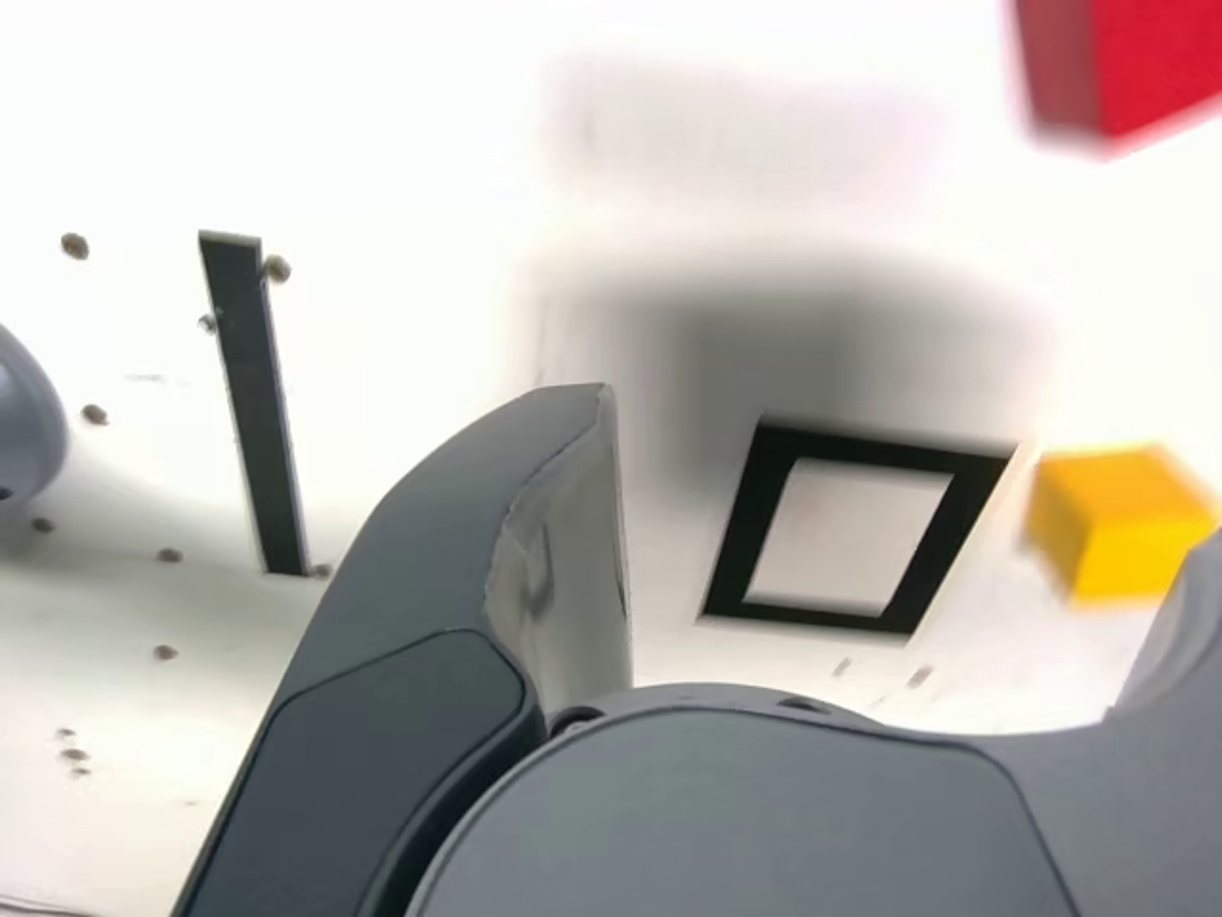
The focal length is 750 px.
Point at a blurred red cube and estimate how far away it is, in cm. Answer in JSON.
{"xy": [1127, 58], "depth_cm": 16.8}
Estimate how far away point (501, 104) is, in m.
0.210
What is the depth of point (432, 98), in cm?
21.0
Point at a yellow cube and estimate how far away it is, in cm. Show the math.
Position in the image: (1117, 522)
Endpoints: (1116, 451), (1122, 596)
Span in the image = sqrt((1122 - 1116)**2 + (596 - 451)**2) = 145 px
Real span ~ 5.2 cm
Distance from the camera = focal length * real span / span in the image = 750 * 5.2 / 145 = 26.9 cm
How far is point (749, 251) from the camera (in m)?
0.234
